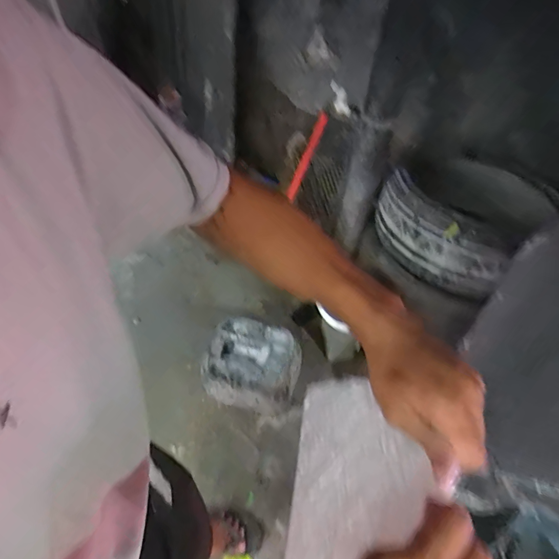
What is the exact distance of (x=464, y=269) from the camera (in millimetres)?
1181

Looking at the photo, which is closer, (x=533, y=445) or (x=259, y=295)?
(x=533, y=445)

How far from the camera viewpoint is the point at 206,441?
1256 millimetres

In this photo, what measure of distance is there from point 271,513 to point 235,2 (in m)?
1.891

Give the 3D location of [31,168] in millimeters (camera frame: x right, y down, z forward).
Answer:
(-147, -66, 229)

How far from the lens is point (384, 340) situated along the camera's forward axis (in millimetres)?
309

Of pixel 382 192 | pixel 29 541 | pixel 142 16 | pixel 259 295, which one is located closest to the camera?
pixel 29 541

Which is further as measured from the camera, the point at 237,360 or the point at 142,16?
the point at 142,16

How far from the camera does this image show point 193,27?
169.8 cm

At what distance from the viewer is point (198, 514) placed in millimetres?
749

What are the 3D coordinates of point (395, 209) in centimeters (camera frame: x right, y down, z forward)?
(38.4, -23.0, 127.4)

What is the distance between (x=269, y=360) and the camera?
126.3 centimetres

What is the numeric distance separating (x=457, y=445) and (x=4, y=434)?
29.1 cm

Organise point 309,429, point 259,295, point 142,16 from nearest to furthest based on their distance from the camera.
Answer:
point 309,429
point 259,295
point 142,16

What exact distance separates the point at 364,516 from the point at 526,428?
1197mm

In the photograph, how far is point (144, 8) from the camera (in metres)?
1.765

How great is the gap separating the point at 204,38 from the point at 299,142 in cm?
61.1

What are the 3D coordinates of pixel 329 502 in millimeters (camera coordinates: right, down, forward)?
(43, 189, 321)

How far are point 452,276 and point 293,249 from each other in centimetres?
101.3

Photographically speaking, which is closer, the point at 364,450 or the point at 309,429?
the point at 364,450

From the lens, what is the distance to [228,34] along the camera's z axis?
1.677 m

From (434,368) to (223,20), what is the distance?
1.784m

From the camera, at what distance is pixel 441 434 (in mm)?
268
